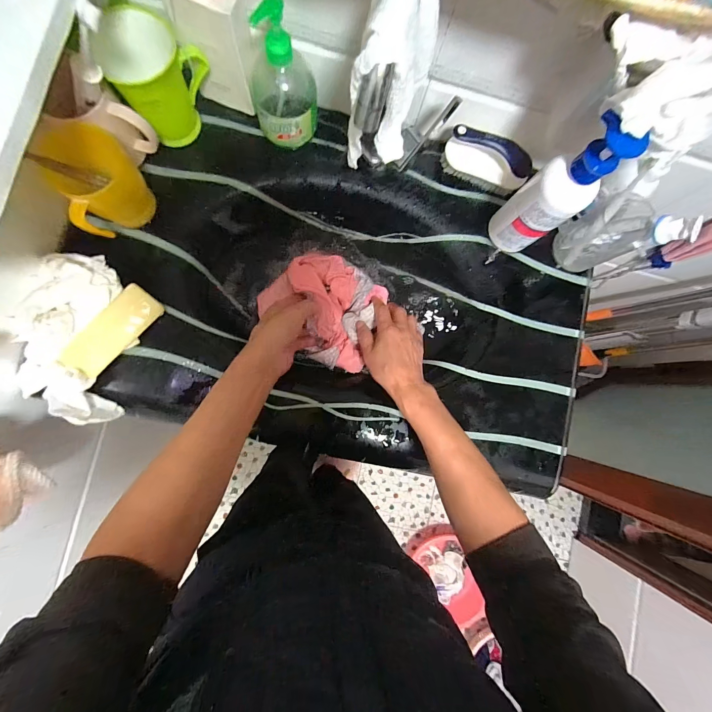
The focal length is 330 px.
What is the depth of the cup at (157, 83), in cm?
43.7
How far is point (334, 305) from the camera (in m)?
0.489
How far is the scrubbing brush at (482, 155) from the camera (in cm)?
50.0
